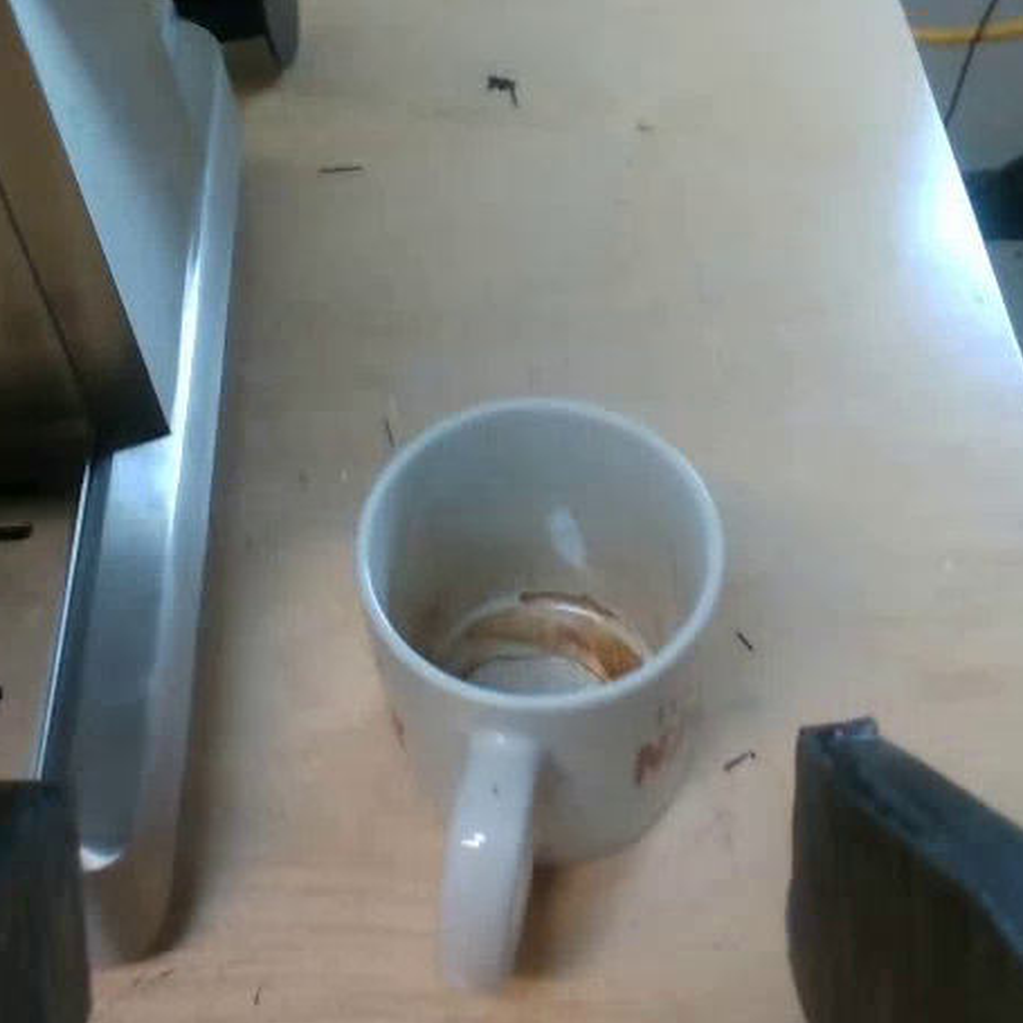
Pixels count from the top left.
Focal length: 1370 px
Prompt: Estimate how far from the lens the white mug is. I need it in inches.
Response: About 14.2 in.

